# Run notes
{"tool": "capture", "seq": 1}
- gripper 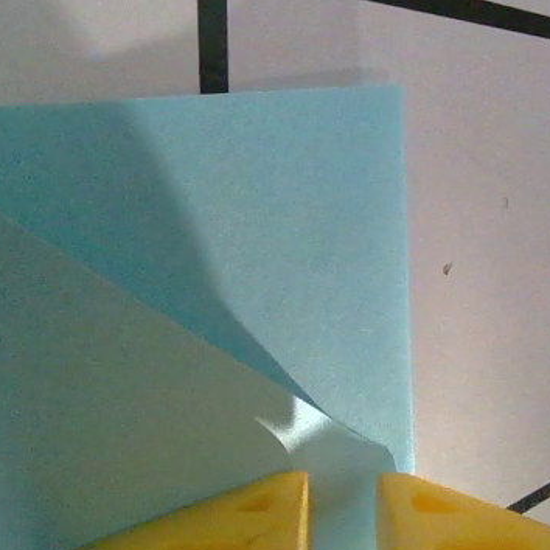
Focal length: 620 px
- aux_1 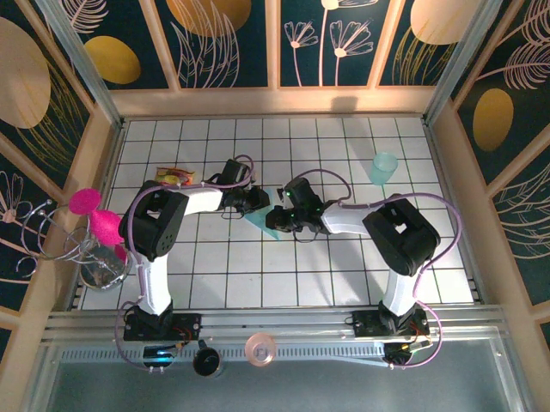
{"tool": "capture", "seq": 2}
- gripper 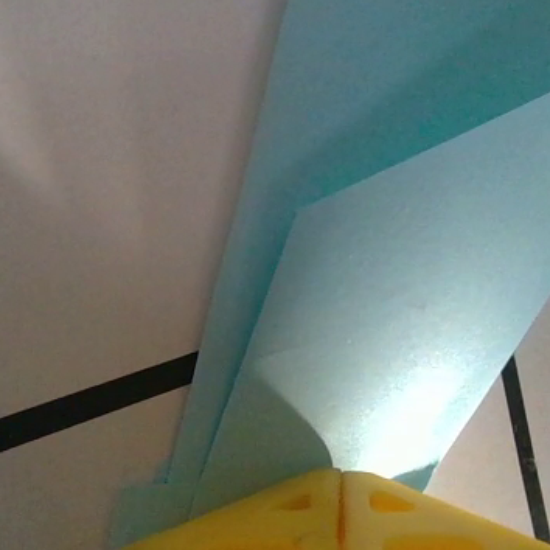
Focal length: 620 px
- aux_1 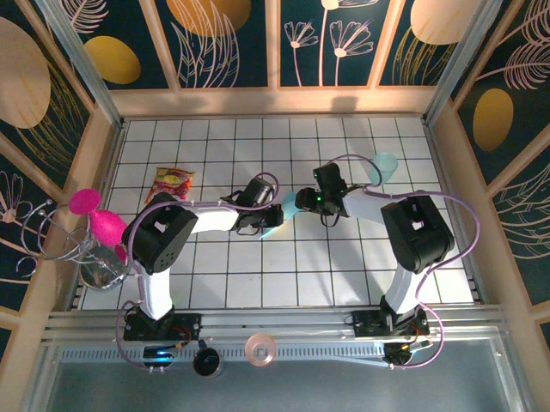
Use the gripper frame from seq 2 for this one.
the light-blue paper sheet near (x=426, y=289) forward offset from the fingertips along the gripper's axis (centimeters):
2.1
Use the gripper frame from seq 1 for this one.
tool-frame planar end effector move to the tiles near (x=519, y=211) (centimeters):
3.5 to the right and 3.1 up
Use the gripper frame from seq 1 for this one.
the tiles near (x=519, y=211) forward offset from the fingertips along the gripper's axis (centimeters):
4.3
